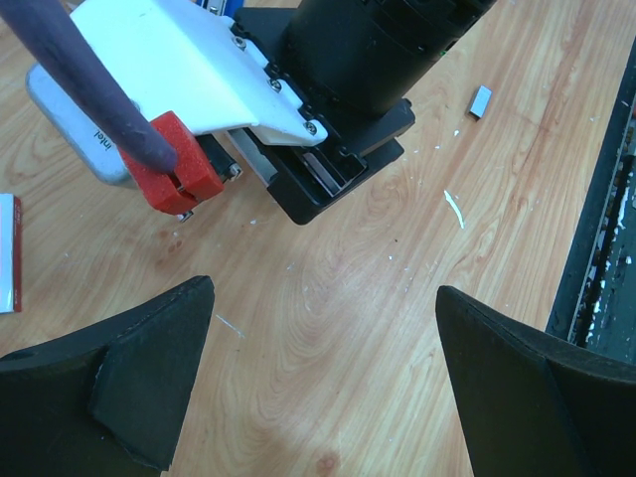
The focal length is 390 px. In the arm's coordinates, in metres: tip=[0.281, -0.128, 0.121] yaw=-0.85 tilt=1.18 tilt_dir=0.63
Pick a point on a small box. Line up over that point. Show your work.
Small box: pixel (10, 203)
Going straight down, the gripper lands at: (284, 319)
Error right in the picture ≈ -0.164 m
Error up in the picture ≈ 0.055 m
Picture right, in the arm's axes = (cos(yaw), sin(yaw)) = (cos(-0.85), sin(-0.85)) = (0.660, -0.751)
Picture up, in the arm's axes = (-sin(yaw), cos(yaw)) = (0.751, 0.660)
Move = error right × picture right + error up × picture up = -0.164 × (0.660, -0.751) + 0.055 × (0.751, 0.660) = (-0.067, 0.159) m
New position = tip + move = (0.281, -0.128) + (-0.067, 0.159) = (0.214, 0.031) m
Length of the move = √((-0.067)² + 0.159²) = 0.173 m
Lined up before the move (within 0.02 m)? 0.173 ≥ 0.02, so no
